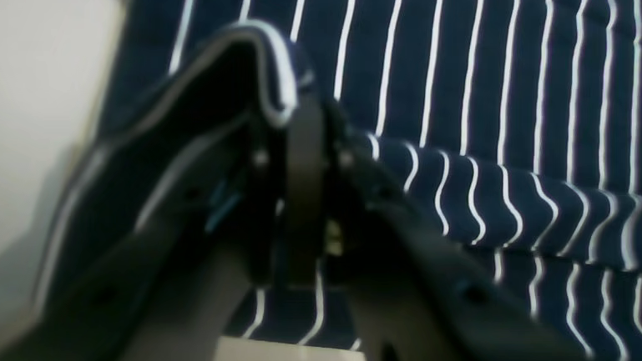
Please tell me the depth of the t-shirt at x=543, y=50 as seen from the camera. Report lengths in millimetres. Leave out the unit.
267

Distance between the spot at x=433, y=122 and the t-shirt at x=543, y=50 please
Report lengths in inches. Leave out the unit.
3.5

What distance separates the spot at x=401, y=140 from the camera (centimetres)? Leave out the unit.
23.0

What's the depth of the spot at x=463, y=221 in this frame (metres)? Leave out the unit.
0.235

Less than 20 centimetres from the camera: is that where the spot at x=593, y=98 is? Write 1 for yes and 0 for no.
0

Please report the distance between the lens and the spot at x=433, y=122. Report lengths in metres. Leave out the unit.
0.239

